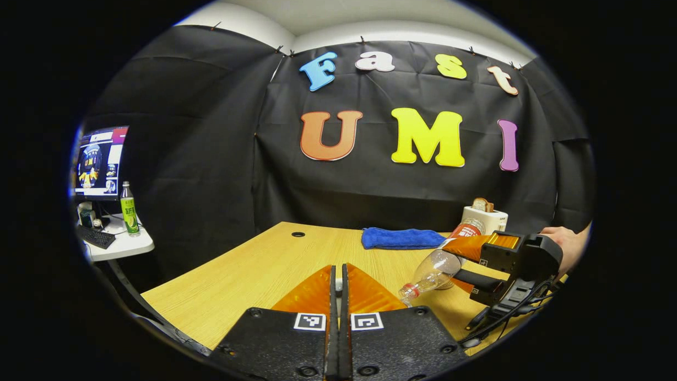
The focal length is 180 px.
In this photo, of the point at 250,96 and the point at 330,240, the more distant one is the point at 250,96.
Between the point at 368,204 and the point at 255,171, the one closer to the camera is the point at 368,204.
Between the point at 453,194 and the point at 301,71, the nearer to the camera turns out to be the point at 453,194.
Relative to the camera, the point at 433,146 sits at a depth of 67.9cm.
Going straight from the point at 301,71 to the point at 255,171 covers 77.5cm.
